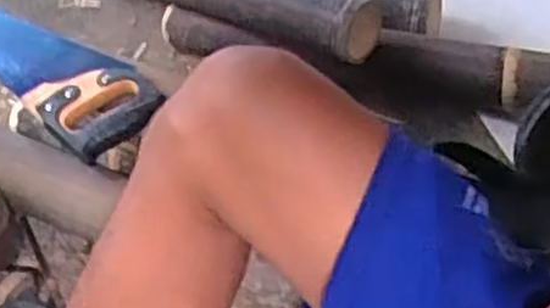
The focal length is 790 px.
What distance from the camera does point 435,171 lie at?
0.513 m

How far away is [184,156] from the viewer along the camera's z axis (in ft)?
1.702

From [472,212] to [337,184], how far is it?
8.8 cm

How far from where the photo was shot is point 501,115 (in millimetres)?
848

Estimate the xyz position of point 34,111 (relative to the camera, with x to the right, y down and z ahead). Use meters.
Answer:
(-0.266, -0.047, 0.859)

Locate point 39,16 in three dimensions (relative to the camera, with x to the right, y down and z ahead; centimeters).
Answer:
(-33.6, -19.6, 109.9)

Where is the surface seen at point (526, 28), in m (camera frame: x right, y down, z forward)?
(0.306, -0.154, 0.970)

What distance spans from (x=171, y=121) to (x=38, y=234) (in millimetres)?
392

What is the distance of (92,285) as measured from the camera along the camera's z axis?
1.873 feet

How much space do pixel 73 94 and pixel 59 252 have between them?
0.561ft

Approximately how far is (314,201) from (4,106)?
0.593 metres

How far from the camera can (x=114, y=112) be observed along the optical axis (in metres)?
0.814

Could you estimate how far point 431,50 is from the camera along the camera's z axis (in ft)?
2.829

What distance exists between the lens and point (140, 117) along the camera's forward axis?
81.5 centimetres

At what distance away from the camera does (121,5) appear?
107.2 centimetres

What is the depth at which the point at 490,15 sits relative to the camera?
0.977 m
